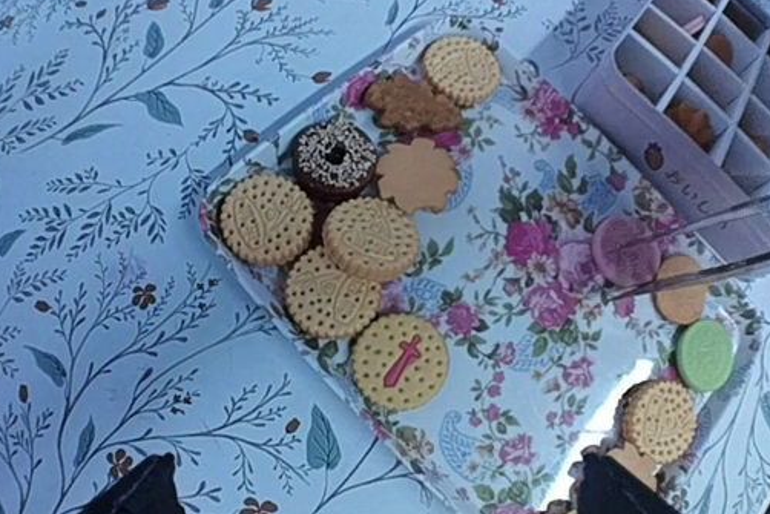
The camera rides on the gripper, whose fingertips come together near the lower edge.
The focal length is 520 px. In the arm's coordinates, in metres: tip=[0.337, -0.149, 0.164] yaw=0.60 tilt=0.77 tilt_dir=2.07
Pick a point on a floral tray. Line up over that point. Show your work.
Floral tray: at (546, 358)
Spot straight below the gripper: (347, 432)
Gap right in the picture ≈ 0.105 m
Gap up in the picture ≈ 0.036 m
Picture right, in the arm's axes = (cos(yaw), sin(yaw)) = (cos(0.60), sin(0.60)) = (0.825, 0.565)
Picture up, in the arm's axes = (-sin(yaw), cos(yaw)) = (-0.565, 0.825)
Move = gap right × picture right + gap up × picture up = 0.105 × (0.825, 0.565) + 0.036 × (-0.565, 0.825) = (0.066, 0.089) m
Goal = tip + move = (0.337, -0.149) + (0.066, 0.089) = (0.403, -0.060) m
Length of the move = √(0.066² + 0.089²) = 0.111 m
Lined up to begin with (within 0.02 m)? 0.111 ≥ 0.02, so no
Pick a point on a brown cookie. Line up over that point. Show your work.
Brown cookie: at (417, 171)
Spot straight below the gripper: (347, 432)
Gap right in the picture ≈ 0.035 m
Gap up in the picture ≈ 0.134 m
Picture right, in the arm's axes = (cos(yaw), sin(yaw)) = (cos(0.60), sin(0.60)) = (0.825, 0.565)
Picture up, in the arm's axes = (-sin(yaw), cos(yaw)) = (-0.565, 0.825)
Move = gap right × picture right + gap up × picture up = 0.035 × (0.825, 0.565) + 0.134 × (-0.565, 0.825) = (-0.047, 0.130) m
Goal = tip + move = (0.337, -0.149) + (-0.047, 0.130) = (0.290, -0.019) m
Length of the move = √((-0.047)² + 0.130²) = 0.138 m
Lined up to begin with (within 0.02 m)? 0.138 ≥ 0.02, so no
